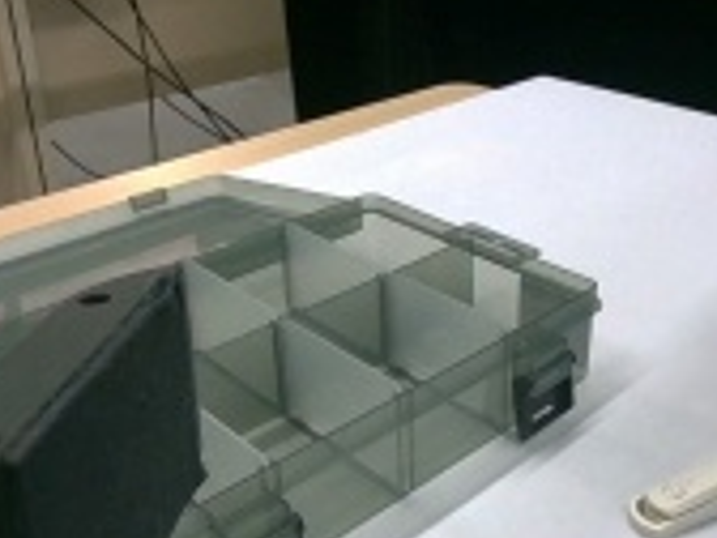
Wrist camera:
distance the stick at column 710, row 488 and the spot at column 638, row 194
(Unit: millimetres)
277 mm.
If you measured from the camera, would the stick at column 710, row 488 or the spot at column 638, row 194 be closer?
The stick at column 710, row 488.
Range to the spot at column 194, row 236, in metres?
0.473 m.
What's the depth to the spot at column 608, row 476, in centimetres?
30.2 cm.
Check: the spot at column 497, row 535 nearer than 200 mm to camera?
No.
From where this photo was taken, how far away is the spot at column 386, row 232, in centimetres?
41.0 cm.
